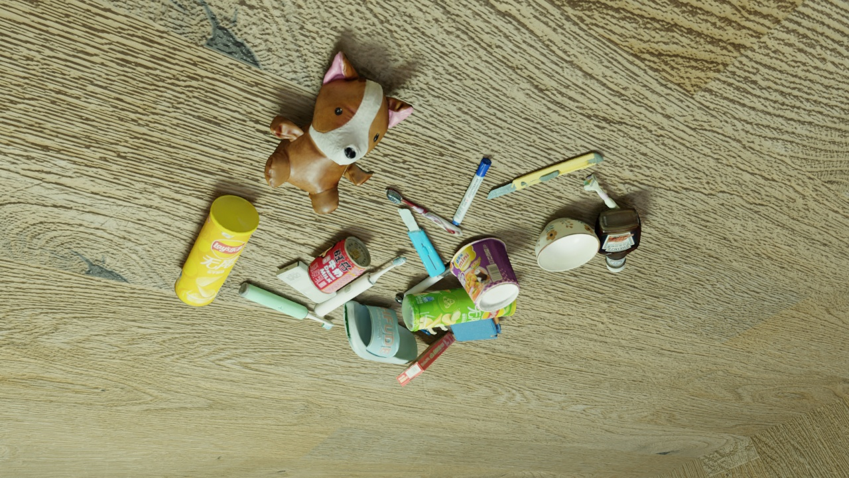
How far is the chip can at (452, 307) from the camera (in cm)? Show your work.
Edge pixels: (403, 320), (515, 302)
Real size parallel to the image plane ≈ 22.1 cm
Size in the image = sqrt((515 - 403)^2 + (320 - 302)^2) = 113 px
Focal length ≈ 610 px
Depth = focal length * real size / size in the image = 610 * 22.1 / 113 = 119.3 cm
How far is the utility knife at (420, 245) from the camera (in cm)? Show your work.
Edge pixels: (404, 207), (439, 275)
Real size parallel to the image plane ≈ 13.2 cm
Size in the image = sqrt((439 - 404)^2 + (275 - 207)^2) = 76 px
Depth = focal length * real size / size in the image = 610 * 13.2 / 76 = 105.9 cm
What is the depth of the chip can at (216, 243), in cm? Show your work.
Edge pixels: (242, 197), (189, 305)
Real size parallel to the image plane ≈ 18.7 cm
Size in the image = sqrt((242 - 189)^2 + (305 - 197)^2) = 120 px
Depth = focal length * real size / size in the image = 610 * 18.7 / 120 = 95.1 cm
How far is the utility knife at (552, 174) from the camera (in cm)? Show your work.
Edge pixels: (488, 192), (601, 155)
Real size parallel to the image plane ≈ 19.0 cm
Size in the image = sqrt((601 - 488)^2 + (192 - 155)^2) = 119 px
Depth = focal length * real size / size in the image = 610 * 19.0 / 119 = 97.4 cm
